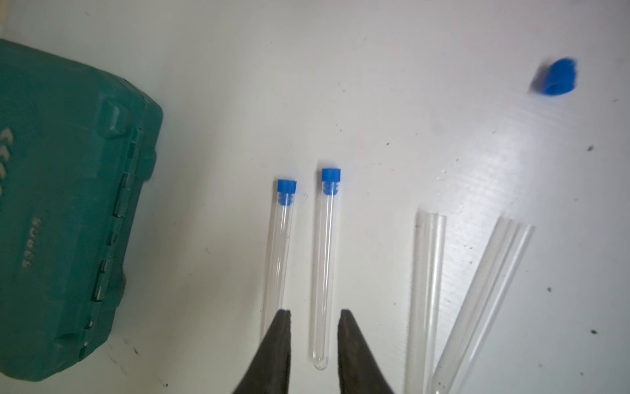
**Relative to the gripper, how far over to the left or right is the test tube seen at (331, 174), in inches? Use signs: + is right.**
0.5

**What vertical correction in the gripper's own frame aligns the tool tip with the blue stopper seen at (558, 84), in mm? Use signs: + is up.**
84

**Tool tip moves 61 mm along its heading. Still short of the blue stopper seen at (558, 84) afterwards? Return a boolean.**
True

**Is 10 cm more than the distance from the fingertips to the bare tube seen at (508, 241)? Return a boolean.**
False

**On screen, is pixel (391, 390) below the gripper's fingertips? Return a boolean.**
True

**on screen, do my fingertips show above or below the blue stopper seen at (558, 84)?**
Below

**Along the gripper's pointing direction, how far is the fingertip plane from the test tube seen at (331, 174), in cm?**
10.6

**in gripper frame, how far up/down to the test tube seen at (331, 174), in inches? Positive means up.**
0.8

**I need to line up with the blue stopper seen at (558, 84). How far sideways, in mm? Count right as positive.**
175

